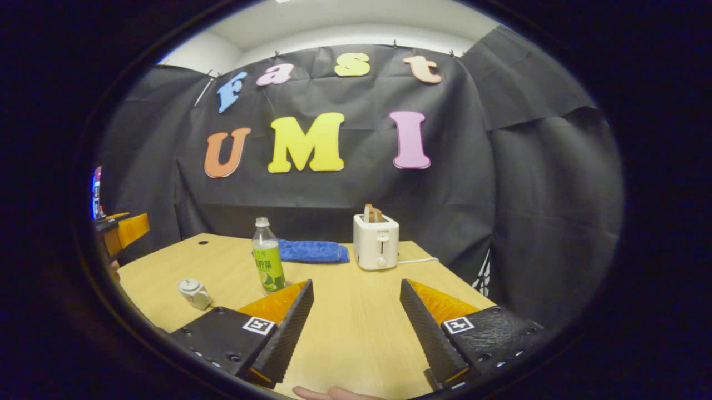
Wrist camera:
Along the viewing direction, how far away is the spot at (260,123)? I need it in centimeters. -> Around 76.6 cm.
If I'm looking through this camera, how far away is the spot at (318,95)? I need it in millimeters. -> The camera is 744 mm from the spot at (318,95).
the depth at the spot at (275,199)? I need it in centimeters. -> Close to 75.9 cm.
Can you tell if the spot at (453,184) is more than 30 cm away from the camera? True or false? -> true
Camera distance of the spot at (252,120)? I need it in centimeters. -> Roughly 77.3 cm.
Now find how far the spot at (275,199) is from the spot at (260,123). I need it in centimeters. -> Best guess: 49.5 cm.
